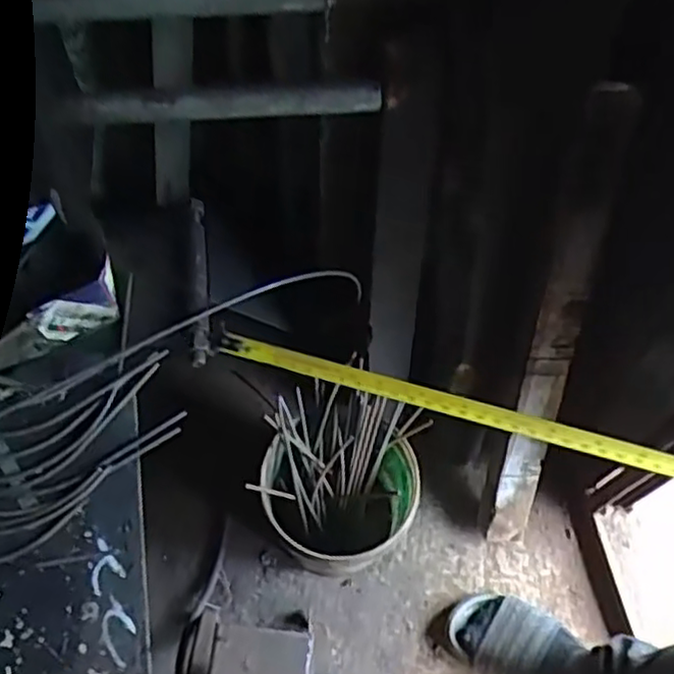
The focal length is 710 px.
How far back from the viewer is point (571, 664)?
872 mm

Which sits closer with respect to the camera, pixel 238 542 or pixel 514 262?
pixel 514 262

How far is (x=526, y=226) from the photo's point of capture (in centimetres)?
80.0

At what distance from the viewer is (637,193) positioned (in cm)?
73.3

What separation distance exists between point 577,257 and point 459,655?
54.4 cm

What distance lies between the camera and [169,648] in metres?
0.913

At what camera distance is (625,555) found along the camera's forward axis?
1.021 meters

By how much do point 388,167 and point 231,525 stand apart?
1.811 feet

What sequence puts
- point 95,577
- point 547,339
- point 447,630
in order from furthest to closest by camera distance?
1. point 447,630
2. point 547,339
3. point 95,577

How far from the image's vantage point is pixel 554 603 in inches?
38.76

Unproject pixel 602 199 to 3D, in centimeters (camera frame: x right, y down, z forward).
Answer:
(28.3, -14.7, 75.3)

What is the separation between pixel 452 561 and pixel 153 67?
29.49 inches

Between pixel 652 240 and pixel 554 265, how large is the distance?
10.8 centimetres

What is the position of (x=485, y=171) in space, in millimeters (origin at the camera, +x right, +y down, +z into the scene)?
(161, -179, 766)

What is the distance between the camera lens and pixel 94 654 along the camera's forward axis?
58.7 centimetres

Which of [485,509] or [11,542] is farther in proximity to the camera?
[485,509]

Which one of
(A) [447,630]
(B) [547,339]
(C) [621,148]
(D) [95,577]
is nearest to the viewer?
(D) [95,577]

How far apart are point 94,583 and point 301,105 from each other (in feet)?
1.447

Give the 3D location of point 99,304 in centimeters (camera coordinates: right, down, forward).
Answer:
(-23.4, -3.2, 69.4)

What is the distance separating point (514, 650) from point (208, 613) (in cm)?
39.9

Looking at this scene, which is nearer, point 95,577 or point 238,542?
point 95,577

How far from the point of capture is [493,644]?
0.904 meters

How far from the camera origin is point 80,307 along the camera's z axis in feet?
2.253
